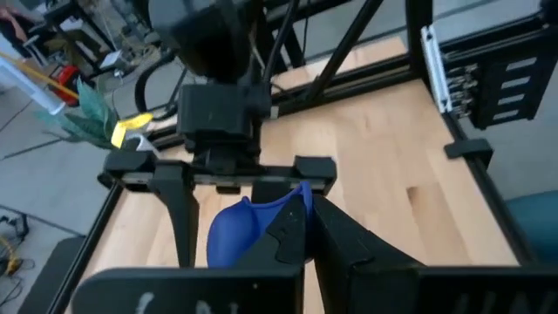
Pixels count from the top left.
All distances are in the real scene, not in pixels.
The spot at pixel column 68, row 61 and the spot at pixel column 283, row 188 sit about 541.5 centimeters from each other.
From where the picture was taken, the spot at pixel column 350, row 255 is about 6.2 centimeters away.
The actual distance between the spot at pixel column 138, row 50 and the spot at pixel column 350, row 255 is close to 531.7 centimeters.
